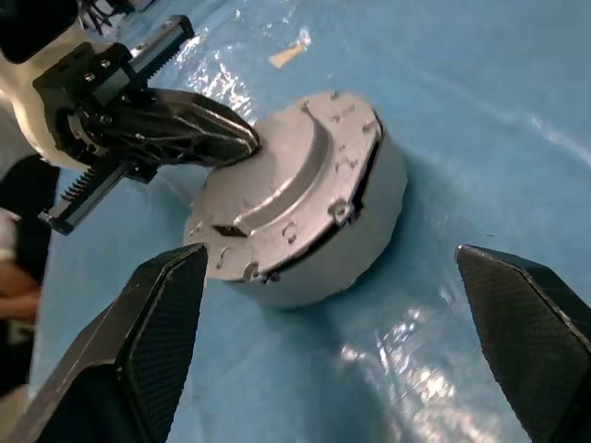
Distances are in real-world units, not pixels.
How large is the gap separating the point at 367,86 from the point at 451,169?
3.33 inches

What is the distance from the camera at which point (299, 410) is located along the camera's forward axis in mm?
126

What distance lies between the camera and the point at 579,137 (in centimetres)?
12.7

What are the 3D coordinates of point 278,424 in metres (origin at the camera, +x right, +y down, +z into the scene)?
(-0.004, 0.069, 0.126)

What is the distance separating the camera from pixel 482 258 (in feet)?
0.283

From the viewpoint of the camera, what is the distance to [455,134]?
15.7 centimetres

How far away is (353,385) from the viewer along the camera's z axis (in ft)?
0.397

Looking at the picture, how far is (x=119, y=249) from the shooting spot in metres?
0.250

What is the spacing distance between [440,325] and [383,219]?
0.041 m

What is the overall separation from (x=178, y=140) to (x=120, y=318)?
0.344 feet

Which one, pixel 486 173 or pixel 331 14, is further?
pixel 331 14

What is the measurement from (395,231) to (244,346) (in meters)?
0.078

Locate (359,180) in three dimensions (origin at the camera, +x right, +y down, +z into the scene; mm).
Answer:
(24, -15, 124)

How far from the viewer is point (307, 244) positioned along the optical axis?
11.8 centimetres

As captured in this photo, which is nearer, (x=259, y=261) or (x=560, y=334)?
(x=560, y=334)

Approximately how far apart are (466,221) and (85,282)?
0.242 m

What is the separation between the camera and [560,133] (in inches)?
5.19

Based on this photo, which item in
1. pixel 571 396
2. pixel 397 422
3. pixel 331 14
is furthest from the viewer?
pixel 331 14

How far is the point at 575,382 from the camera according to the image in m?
0.060

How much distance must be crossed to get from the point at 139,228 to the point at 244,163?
0.133 metres

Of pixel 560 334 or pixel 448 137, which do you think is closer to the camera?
pixel 560 334

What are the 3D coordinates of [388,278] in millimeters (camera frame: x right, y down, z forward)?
(37, 20, 135)

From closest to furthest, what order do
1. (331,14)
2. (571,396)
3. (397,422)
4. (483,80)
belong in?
(571,396)
(397,422)
(483,80)
(331,14)
